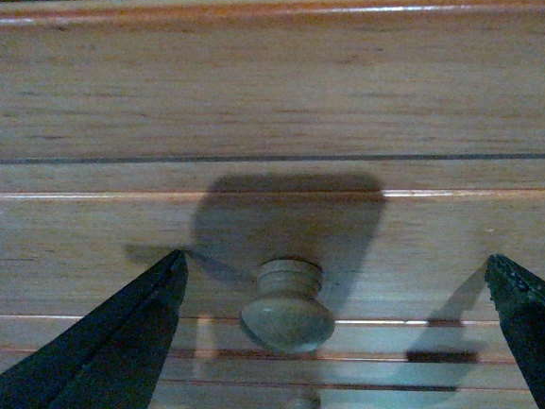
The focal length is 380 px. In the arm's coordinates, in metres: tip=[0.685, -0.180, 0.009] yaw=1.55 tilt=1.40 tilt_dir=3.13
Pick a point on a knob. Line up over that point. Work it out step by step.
Knob: pixel (286, 313)
Going straight down, the gripper lands at: (334, 267)
Offset right in the picture ≈ -0.013 m
Offset up in the picture ≈ -0.016 m
Picture right, in the arm's axes = (cos(yaw), sin(yaw)) = (cos(1.55), sin(1.55)) = (0.021, 1.000)
Picture up, in the arm's axes = (-sin(yaw), cos(yaw)) = (-1.000, 0.021)
Move = offset right · picture right + offset up · picture up = -0.013 · (0.021, 1.000) + (-0.016) · (-1.000, 0.021) = (0.016, -0.013) m
Goal = tip + move = (0.685, -0.180) + (0.016, -0.013) = (0.701, -0.193) m
Length of the move = √(0.016² + (-0.013)²) = 0.021 m
Lined up before the move (within 0.02 m)? 0.021 ≥ 0.02, so no
